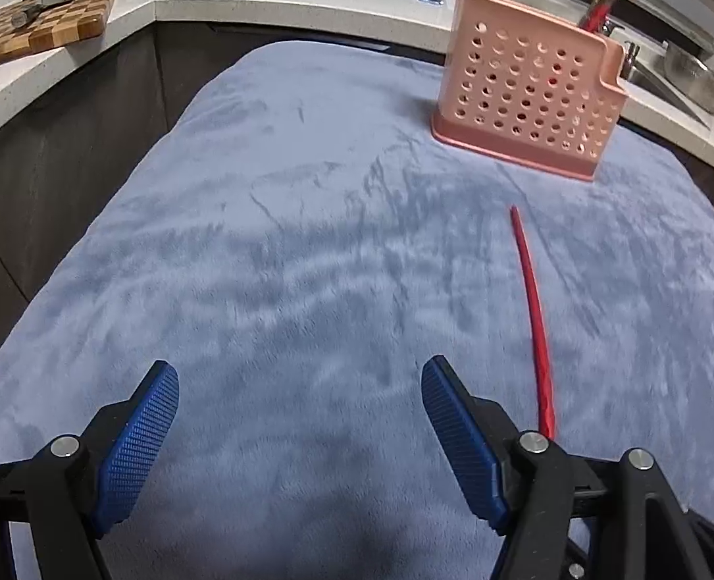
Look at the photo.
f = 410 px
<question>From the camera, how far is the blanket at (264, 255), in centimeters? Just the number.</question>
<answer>23.3</answer>
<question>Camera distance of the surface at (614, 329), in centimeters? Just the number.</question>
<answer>24.1</answer>
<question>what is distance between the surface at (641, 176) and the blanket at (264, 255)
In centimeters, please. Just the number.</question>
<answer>46.5</answer>
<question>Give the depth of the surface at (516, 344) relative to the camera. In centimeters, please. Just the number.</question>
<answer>22.3</answer>
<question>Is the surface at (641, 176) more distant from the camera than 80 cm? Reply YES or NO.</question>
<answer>NO.</answer>
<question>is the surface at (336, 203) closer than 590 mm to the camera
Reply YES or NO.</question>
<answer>YES.</answer>
